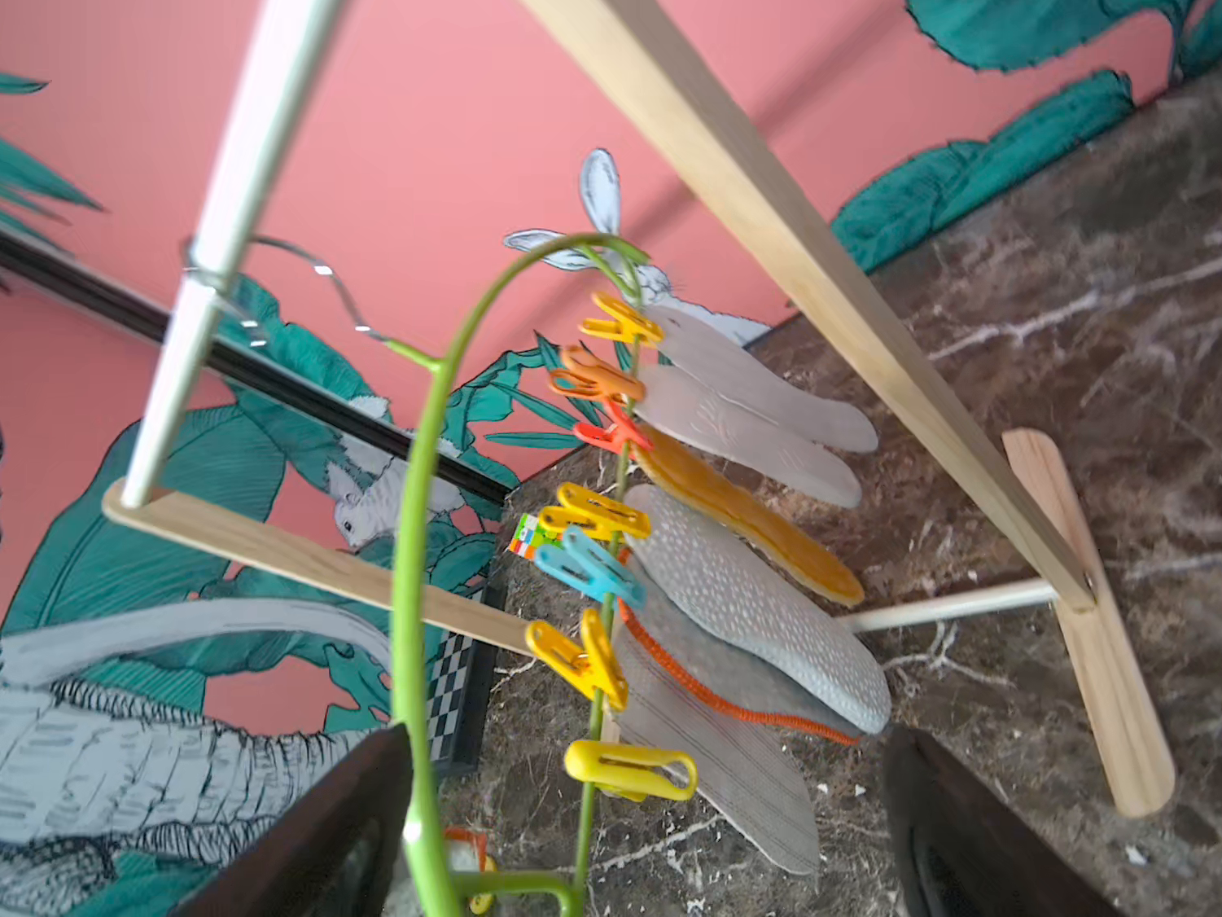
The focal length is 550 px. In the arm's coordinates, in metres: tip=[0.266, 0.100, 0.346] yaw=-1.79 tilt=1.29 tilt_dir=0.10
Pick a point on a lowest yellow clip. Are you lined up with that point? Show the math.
Lowest yellow clip: at (631, 771)
Going straight down, the gripper lands at: (1138, 873)
Error right in the picture ≈ -0.099 m
Error up in the picture ≈ 0.022 m
Picture right, in the arm's axes = (cos(yaw), sin(yaw)) = (cos(-1.79), sin(-1.79)) = (-0.217, -0.976)
Picture up, in the arm's axes = (-sin(yaw), cos(yaw)) = (0.976, -0.217)
Move = error right * picture right + error up * picture up = -0.099 * (-0.217, -0.976) + 0.022 * (0.976, -0.217) = (0.043, 0.092) m
Goal = tip + move = (0.266, 0.100) + (0.043, 0.092) = (0.309, 0.192) m
Distance to move = sqrt(0.043^2 + 0.092^2) = 0.102 m
Lined up (within 0.02 m)? 0.102 >= 0.02, so no
